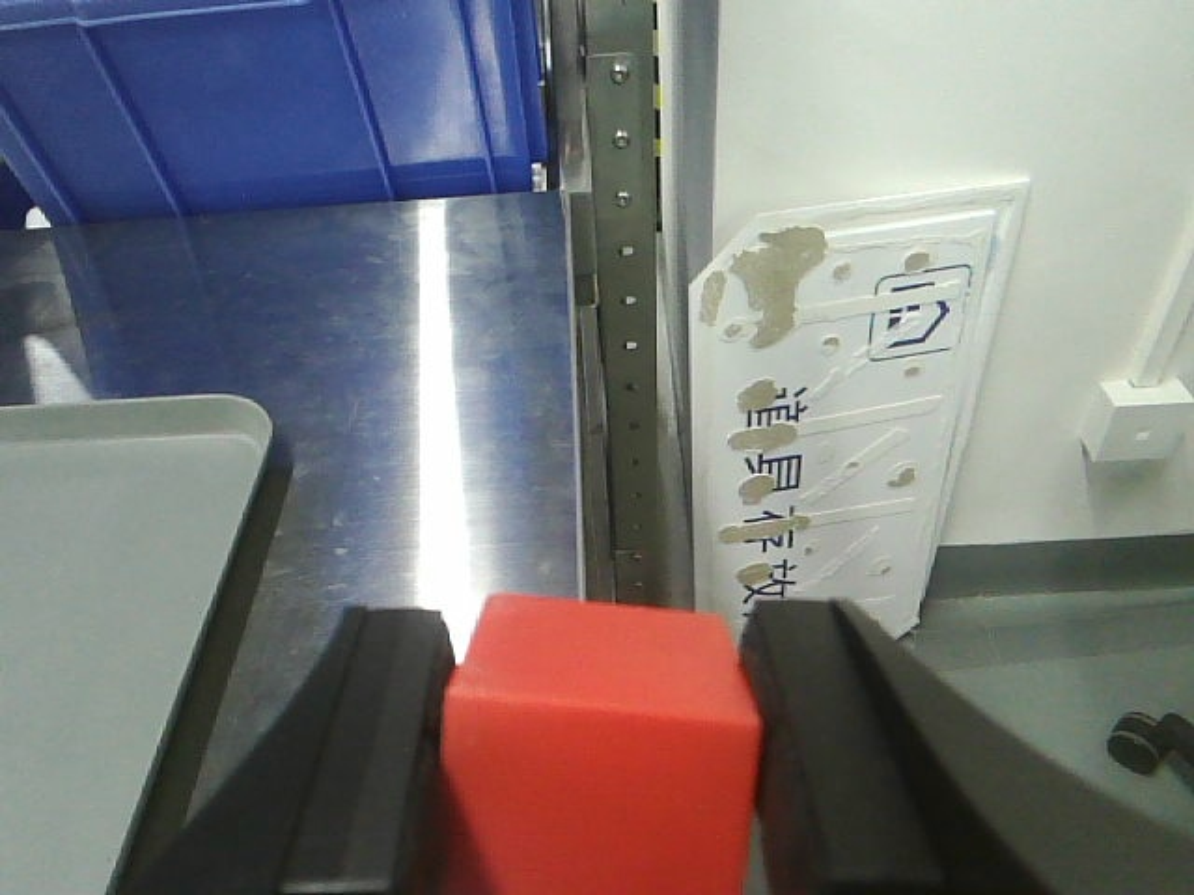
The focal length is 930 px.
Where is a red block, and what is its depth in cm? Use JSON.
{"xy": [603, 728], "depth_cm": 9.4}
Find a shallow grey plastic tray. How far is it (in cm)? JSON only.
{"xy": [125, 495], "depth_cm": 38.7}
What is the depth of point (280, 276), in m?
0.517
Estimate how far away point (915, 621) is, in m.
1.182
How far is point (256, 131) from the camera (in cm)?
55.6
